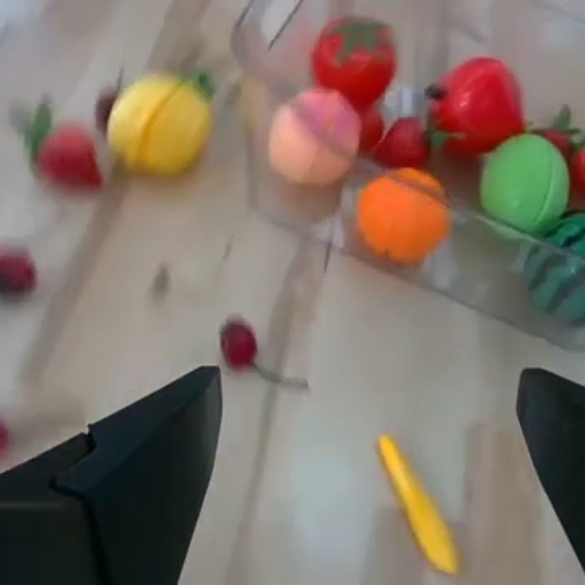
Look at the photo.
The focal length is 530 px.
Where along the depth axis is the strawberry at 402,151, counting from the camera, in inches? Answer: It's roughly 12.5 in from the lens.
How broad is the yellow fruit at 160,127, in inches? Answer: 2.1 in
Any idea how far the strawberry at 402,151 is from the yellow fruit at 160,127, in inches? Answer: About 5.5 in.
